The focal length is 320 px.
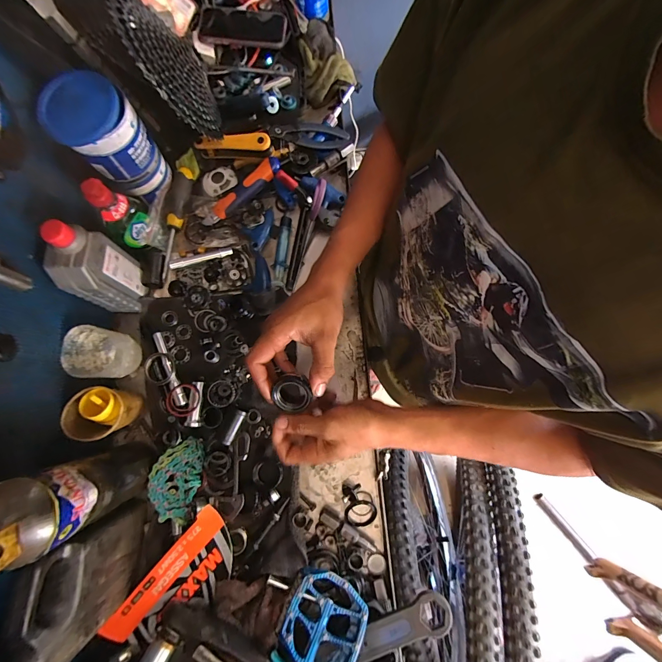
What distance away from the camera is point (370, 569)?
0.474 metres

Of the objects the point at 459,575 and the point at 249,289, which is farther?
the point at 459,575

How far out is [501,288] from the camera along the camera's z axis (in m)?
0.234

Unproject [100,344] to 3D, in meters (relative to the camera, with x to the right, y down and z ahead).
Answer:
(-0.359, 0.021, 0.493)

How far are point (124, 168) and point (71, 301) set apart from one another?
20.8 centimetres

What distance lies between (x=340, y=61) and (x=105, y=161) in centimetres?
44.5

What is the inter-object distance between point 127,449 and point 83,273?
27.0cm

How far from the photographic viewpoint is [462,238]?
0.776 feet

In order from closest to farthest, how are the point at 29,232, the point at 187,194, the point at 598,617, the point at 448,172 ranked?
1. the point at 448,172
2. the point at 29,232
3. the point at 187,194
4. the point at 598,617

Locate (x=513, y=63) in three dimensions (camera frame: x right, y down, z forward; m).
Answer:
(0.099, -0.145, 0.172)

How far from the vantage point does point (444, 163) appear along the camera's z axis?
9.08 inches

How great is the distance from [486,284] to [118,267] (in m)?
0.493

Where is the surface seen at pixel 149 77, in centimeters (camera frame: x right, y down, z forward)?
(-23.5, -32.8, 41.0)

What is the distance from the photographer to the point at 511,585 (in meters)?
0.633

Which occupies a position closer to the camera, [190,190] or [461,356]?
[461,356]

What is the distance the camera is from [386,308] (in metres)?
0.430

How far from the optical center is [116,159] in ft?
1.466

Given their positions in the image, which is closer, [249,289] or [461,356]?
[461,356]

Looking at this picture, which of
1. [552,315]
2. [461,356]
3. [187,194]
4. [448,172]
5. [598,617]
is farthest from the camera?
[598,617]

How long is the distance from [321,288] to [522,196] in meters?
0.205

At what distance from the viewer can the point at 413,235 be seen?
31.0cm

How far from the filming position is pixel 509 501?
722 mm

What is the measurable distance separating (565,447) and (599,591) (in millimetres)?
1668
